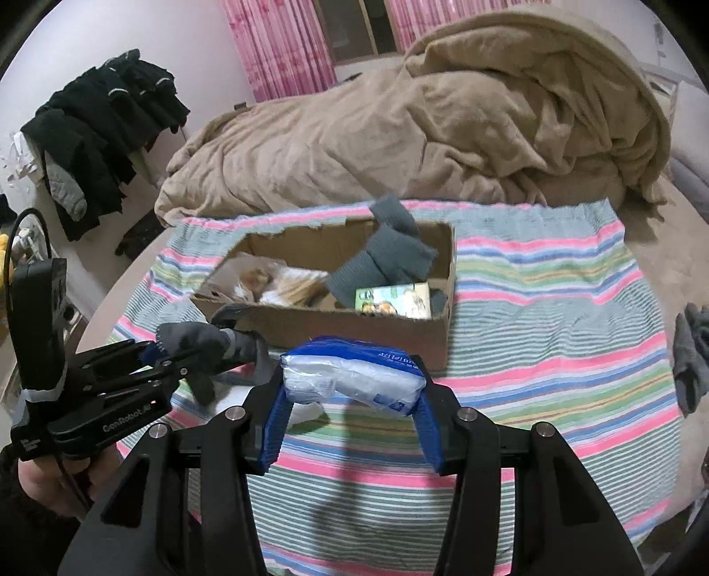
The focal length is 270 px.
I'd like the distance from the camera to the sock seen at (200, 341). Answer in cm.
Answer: 16.6 cm
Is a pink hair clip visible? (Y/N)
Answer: N
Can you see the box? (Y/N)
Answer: Y
